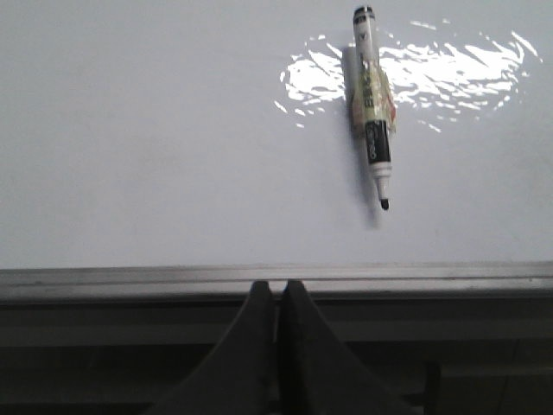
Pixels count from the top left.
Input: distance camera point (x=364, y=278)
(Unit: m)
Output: ~0.28 m
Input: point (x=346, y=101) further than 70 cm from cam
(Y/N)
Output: N
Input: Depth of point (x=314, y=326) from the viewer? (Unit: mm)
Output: ~88 mm
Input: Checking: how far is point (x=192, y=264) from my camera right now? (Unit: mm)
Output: ~277 mm
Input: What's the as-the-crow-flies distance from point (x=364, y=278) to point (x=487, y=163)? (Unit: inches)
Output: ~5 in
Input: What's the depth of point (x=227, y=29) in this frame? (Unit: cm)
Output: ~32 cm
